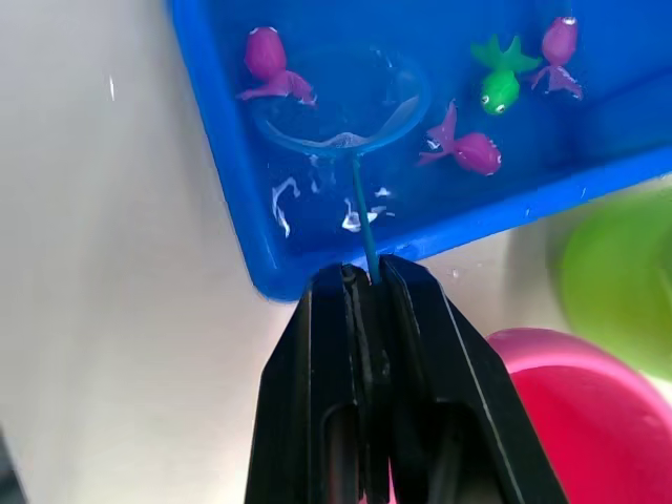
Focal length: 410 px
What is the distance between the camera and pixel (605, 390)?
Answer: 162 mm
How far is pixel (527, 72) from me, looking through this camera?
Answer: 216 mm
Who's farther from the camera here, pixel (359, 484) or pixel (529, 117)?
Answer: pixel (529, 117)
